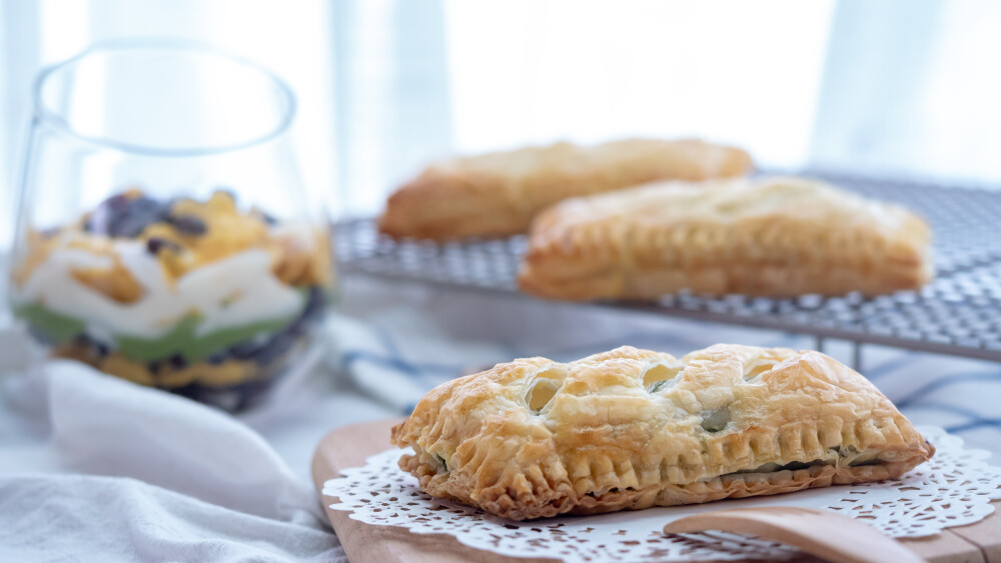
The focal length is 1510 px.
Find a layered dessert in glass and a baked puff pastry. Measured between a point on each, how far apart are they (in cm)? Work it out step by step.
Layered dessert in glass: pixel (178, 294), depth: about 42.2 cm
Baked puff pastry: pixel (653, 433), depth: about 32.3 cm
Difference in the image plane: about 12.6 cm
Depth difference = 42.2 - 32.3 = 9.9 cm
Straight-line distance = sqrt(difference in the image plane^2 + depth difference^2) = sqrt(12.6^2 + 9.9^2) = 16.0 cm
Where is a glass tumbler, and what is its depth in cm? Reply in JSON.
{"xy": [170, 223], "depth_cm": 42.7}
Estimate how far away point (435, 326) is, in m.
0.537
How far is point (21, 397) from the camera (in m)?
0.463
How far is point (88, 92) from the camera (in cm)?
45.3
